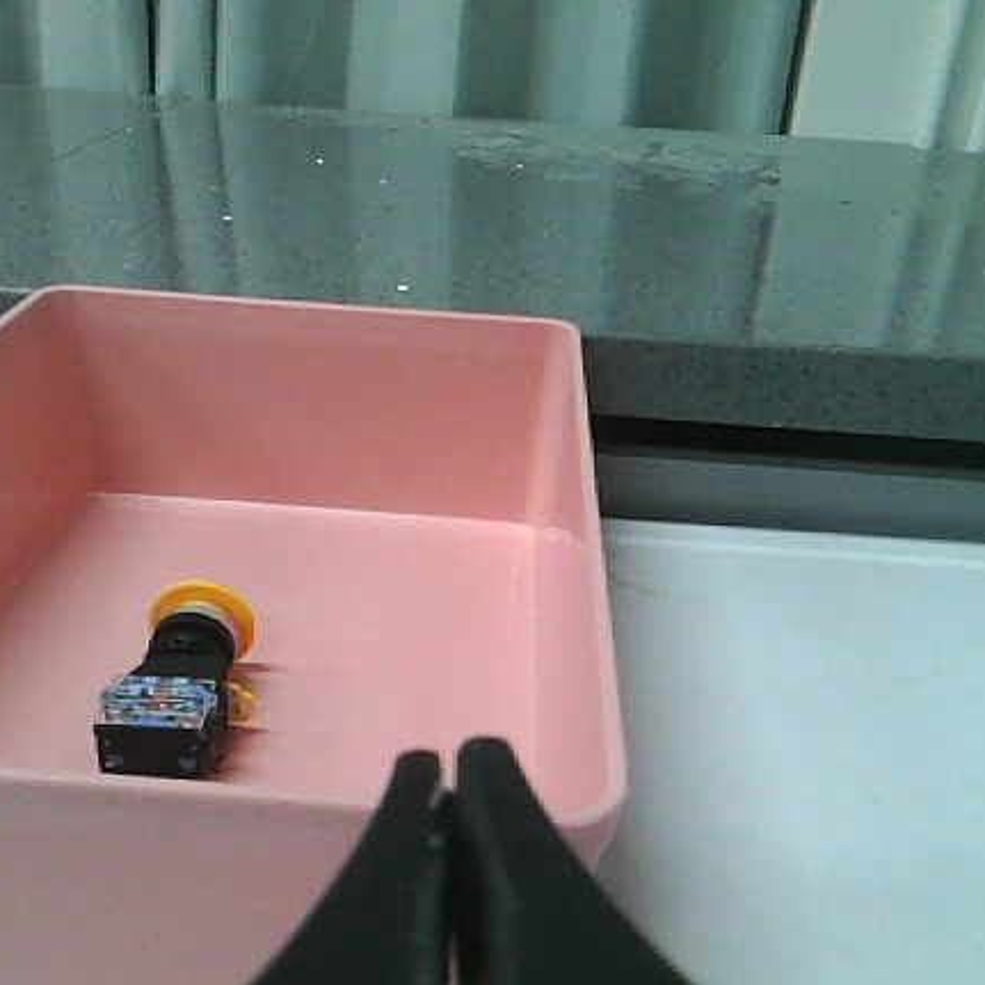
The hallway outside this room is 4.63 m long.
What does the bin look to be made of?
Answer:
It looks like it's made of molded plastic.
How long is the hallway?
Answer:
The hallway is 4.63 m long.
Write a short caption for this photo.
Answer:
A gripper reaches toward an open pink bin holding a small black and yellow part.
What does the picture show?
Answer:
A dark two-fingered gripper is in front of a pink bin with a black and yellow switch-like part inside, next to a white surface and a shiny grey ledge with pale curtain-like folds behind it.
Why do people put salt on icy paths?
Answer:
Salt lowers the freezing point of water, which helps the ice melt.
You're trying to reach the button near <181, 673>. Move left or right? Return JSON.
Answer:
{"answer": "left"}
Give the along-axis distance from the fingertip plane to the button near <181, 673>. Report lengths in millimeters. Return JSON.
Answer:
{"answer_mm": 236}
